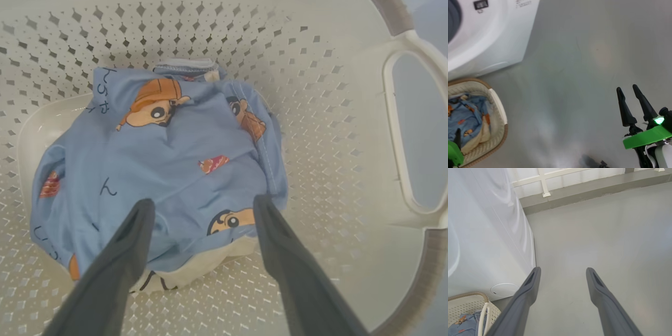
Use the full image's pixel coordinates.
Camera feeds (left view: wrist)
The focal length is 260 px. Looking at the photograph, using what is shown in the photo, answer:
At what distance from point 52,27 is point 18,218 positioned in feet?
0.416

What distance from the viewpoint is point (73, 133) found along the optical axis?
0.154 metres

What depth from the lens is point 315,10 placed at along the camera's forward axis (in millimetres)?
152

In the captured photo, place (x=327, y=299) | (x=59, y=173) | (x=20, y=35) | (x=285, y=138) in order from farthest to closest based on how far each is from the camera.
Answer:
(x=285, y=138) > (x=59, y=173) > (x=20, y=35) > (x=327, y=299)

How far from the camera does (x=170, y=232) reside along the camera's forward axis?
0.151 m

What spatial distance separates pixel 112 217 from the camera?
14.0cm

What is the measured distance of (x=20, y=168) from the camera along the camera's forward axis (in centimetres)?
17.4

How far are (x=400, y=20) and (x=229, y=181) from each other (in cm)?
12.7

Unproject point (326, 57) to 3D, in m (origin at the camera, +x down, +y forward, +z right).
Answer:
(-0.074, 0.172, 0.069)

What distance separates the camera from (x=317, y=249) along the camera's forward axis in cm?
20.1

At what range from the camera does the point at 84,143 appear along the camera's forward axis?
0.147 metres

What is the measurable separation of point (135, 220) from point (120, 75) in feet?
0.392

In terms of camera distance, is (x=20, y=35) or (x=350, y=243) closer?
(x=20, y=35)

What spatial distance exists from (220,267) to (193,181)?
9.4 centimetres

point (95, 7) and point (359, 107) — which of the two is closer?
point (95, 7)

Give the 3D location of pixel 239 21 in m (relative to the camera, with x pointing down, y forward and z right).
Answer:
(-0.096, 0.165, 0.010)

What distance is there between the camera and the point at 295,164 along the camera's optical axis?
0.749 ft
